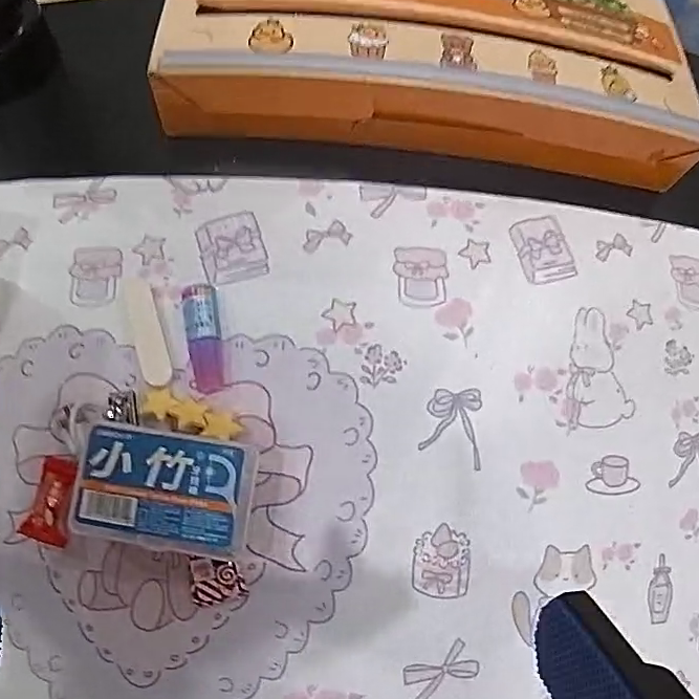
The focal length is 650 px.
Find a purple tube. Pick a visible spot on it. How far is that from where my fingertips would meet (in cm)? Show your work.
Where the fingertips would meet: at (271, 584), depth ~ 12.9 cm
Purple tube: at (201, 318), depth ~ 33.4 cm
Forward = object depth - fingertip depth = 33.4 - 12.9 = 20.5 cm
Right of the fingertips ~ -3.5 cm
Down from the fingertips ~ -8.3 cm
Straight-line distance = sqrt(forward**2 + right**2 + down**2) = sqrt(20.5**2 + (-3.5)**2 + (-8.3)**2) = 22.4 cm
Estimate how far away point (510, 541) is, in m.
0.32
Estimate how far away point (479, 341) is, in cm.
34.6
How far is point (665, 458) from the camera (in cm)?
32.8
